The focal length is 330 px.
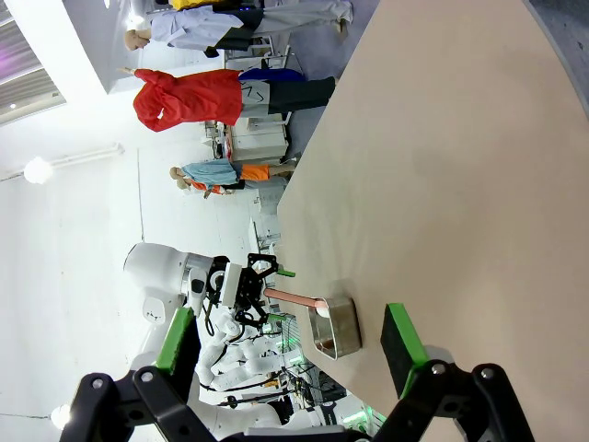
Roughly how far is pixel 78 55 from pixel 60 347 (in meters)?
3.73

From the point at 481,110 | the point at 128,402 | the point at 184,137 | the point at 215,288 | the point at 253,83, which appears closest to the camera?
the point at 128,402

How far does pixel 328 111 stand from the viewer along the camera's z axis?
0.61 metres

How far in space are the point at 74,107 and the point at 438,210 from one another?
4.15 metres

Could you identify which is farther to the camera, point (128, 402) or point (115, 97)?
point (115, 97)

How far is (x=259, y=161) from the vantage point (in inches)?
171.30

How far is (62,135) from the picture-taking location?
355.3 centimetres

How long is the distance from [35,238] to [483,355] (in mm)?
5313

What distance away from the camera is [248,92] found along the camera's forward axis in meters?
2.25

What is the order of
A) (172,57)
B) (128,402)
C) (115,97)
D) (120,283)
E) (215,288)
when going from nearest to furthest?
(128,402)
(215,288)
(115,97)
(172,57)
(120,283)

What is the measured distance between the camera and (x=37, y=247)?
3.79 meters

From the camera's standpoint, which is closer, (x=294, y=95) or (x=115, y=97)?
(x=294, y=95)

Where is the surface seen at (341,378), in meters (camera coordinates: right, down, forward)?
(0.113, 0.371, 0.759)

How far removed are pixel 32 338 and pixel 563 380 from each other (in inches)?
211.36

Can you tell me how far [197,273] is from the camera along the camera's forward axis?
1.927ft

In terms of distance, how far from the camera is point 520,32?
0.589 feet

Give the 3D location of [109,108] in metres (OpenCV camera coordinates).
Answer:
(-2.229, -1.420, 3.377)

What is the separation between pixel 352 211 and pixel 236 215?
14.077 feet

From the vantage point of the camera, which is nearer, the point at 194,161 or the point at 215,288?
the point at 215,288

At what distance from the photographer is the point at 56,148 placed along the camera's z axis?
3.77 m

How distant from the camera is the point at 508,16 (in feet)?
0.60

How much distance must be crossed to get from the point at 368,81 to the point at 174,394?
0.46 meters

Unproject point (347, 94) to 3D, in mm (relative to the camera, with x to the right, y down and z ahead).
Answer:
(85, -218, 514)
